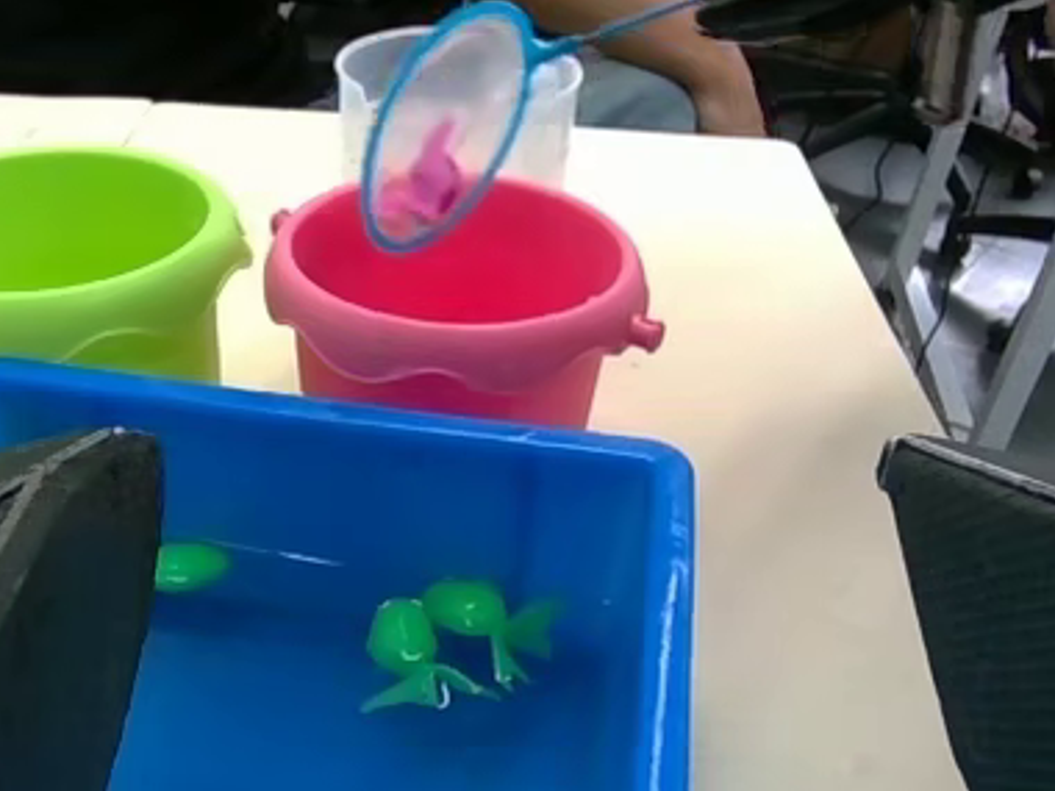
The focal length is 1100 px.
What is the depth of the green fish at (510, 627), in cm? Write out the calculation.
Real size ≈ 3.0 cm
Opposite edges: (459, 580), (543, 657)
Size in pixels = √((543 − 459)² + (657 − 580)²) = 114 px
Distance = focal length × real size ÷ size in pixels = 1100 × 3.0 ÷ 114 = 28.9 cm
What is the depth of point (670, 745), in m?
0.158
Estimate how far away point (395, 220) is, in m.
0.331
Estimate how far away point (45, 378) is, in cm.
27.9
